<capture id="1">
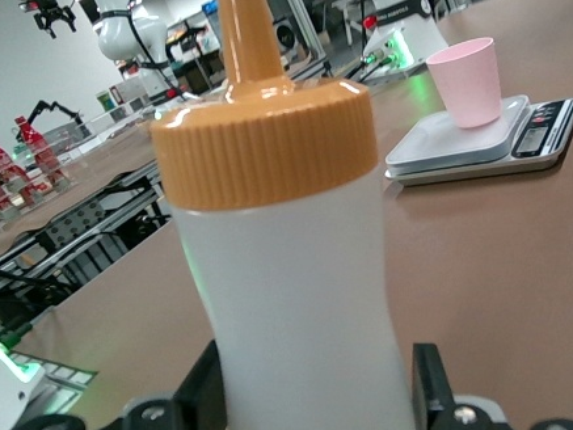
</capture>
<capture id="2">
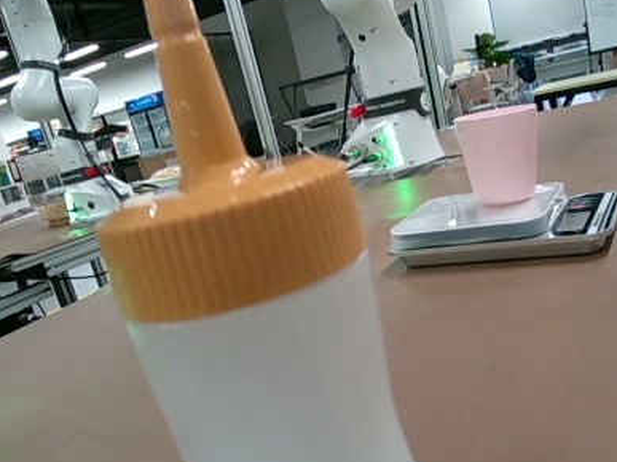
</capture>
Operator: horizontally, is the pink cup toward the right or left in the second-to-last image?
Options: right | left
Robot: right
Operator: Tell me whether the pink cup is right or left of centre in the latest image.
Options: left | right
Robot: right
